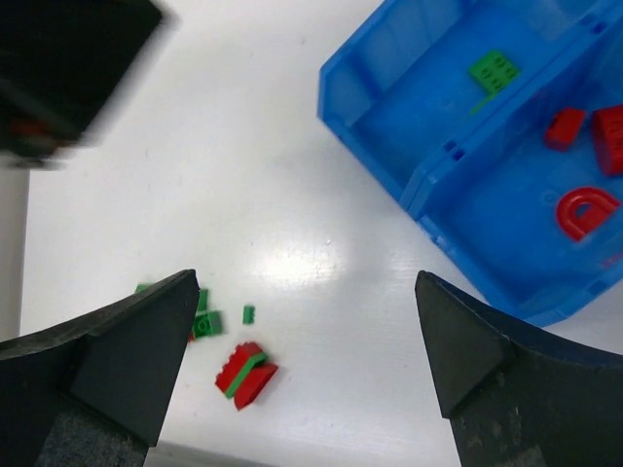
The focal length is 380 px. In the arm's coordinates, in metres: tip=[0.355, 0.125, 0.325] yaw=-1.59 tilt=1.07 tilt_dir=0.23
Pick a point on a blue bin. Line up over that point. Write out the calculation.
Blue bin: at (463, 160)
Going straight down, the gripper lands at: (428, 284)
Error right in the image ≈ 0.049 m
Error up in the image ≈ 0.103 m
Image right, in the arm's axes = (cos(yaw), sin(yaw)) = (cos(-1.59), sin(-1.59)) = (-0.019, -1.000)
Image up, in the arm's axes = (-sin(yaw), cos(yaw)) = (1.000, -0.019)
Move = error right × image right + error up × image up = 0.049 × (-0.019, -1.000) + 0.103 × (1.000, -0.019) = (0.102, -0.051) m
Goal = tip + move = (0.355, 0.125) + (0.102, -0.051) = (0.457, 0.074) m
Distance to move = √(0.102² + (-0.051)²) = 0.114 m
Already lined up (within 0.02 m)? 0.114 ≥ 0.02, so no
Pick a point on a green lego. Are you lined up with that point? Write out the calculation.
Green lego: at (494, 72)
Going straight down, the gripper lands at: (428, 284)
Error right in the image ≈ 0.079 m
Error up in the image ≈ 0.220 m
Image right, in the arm's axes = (cos(yaw), sin(yaw)) = (cos(-1.59), sin(-1.59)) = (-0.019, -1.000)
Image up, in the arm's axes = (-sin(yaw), cos(yaw)) = (1.000, -0.019)
Move = error right × image right + error up × image up = 0.079 × (-0.019, -1.000) + 0.220 × (1.000, -0.019) = (0.218, -0.083) m
Goal = tip + move = (0.355, 0.125) + (0.218, -0.083) = (0.573, 0.042) m
Distance to move = √(0.218² + (-0.083)²) = 0.233 m
Lined up (within 0.02 m)? 0.233 ≥ 0.02, so no
